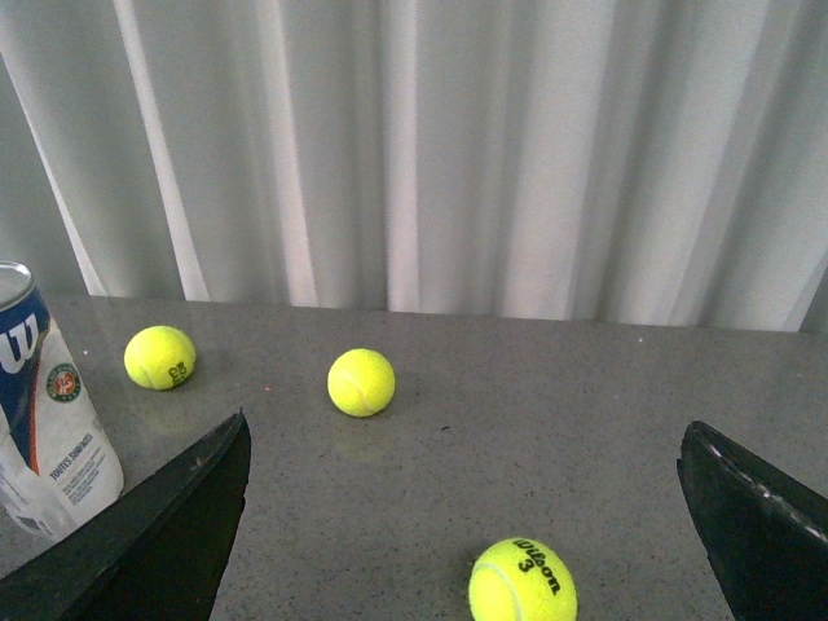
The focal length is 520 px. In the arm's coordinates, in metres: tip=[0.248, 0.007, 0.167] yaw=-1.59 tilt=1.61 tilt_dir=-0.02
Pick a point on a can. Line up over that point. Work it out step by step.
Can: at (61, 475)
Where the gripper would land: below the image
Gap right in the image ≈ -0.265 m
Gap up in the image ≈ 0.189 m
Image right, in the arm's axes = (cos(yaw), sin(yaw)) = (cos(-1.59), sin(-1.59)) = (-0.019, -1.000)
Image up, in the arm's axes = (-sin(yaw), cos(yaw)) = (1.000, -0.019)
Move = gap right × image right + gap up × image up = -0.265 × (-0.019, -1.000) + 0.189 × (1.000, -0.019) = (0.194, 0.261) m
Goal = tip + move = (0.248, 0.007) + (0.194, 0.261) = (0.442, 0.268) m
Length of the move = √(0.194² + 0.261²) = 0.325 m
Lined up before moving (within 0.02 m)? 0.325 ≥ 0.02, so no
